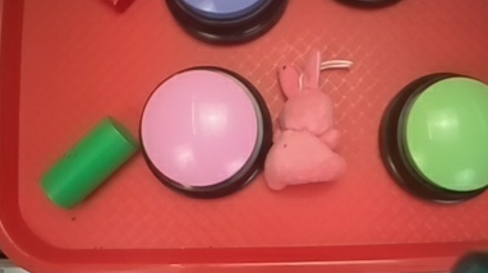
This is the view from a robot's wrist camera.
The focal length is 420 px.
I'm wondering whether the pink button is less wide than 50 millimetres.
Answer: Nope
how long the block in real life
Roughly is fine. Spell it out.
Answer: Sixty-four millimetres
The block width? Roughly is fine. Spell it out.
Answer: Twenty-eight millimetres
